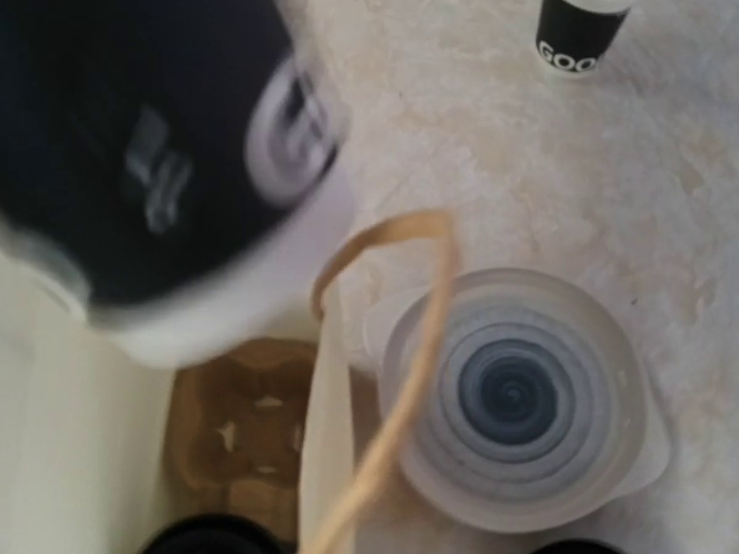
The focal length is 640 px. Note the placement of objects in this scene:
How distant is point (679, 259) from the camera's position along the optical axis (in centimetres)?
48.6

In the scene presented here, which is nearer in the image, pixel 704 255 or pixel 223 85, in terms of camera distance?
pixel 223 85

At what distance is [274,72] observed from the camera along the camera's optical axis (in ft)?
0.34

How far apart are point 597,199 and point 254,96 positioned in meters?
0.46

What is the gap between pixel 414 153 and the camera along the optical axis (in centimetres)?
52.7

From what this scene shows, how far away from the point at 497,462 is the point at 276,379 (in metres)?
0.16

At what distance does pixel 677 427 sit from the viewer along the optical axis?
426 millimetres

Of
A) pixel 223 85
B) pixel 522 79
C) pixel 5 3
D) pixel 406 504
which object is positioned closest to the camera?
pixel 5 3

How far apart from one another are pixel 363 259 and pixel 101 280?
38.6 cm

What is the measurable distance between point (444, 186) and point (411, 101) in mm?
94

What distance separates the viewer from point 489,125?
21.38 inches

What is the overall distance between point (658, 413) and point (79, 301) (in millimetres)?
398

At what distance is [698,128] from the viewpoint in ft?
1.80

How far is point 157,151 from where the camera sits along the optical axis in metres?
0.09

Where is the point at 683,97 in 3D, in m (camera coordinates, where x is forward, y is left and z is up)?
(0.565, -0.303, 0.172)

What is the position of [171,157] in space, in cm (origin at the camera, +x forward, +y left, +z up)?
(9.2, 3.0, 1.8)

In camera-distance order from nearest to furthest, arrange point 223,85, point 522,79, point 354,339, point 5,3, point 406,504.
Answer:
point 5,3 < point 223,85 < point 406,504 < point 354,339 < point 522,79

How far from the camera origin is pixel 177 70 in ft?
0.29

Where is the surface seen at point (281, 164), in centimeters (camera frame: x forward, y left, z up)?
(10.8, 1.5, 1.9)

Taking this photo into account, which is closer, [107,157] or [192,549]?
[107,157]

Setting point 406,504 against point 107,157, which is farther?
point 406,504

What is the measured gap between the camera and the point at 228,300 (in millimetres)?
110

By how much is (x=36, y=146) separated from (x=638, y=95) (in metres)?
0.59
